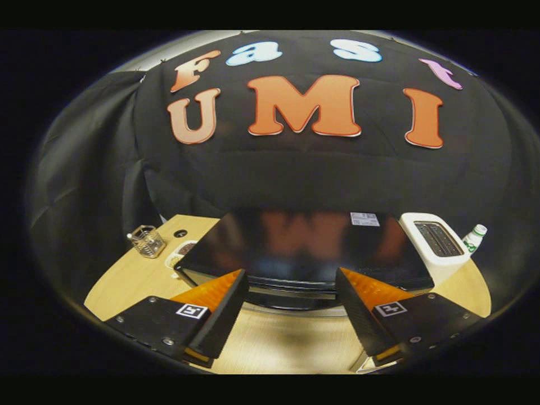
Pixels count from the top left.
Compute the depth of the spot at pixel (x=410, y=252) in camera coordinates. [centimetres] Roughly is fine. I'd say 22 cm.
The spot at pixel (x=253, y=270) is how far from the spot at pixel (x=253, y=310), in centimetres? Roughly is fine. Estimated: 20 cm.
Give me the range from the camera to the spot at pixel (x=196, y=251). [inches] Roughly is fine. 11 in or so.
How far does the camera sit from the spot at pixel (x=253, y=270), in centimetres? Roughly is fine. I'd say 23 cm.
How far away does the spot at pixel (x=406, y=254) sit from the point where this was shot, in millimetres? Approximately 213 mm.
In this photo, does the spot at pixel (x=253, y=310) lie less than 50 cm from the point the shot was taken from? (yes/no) Yes
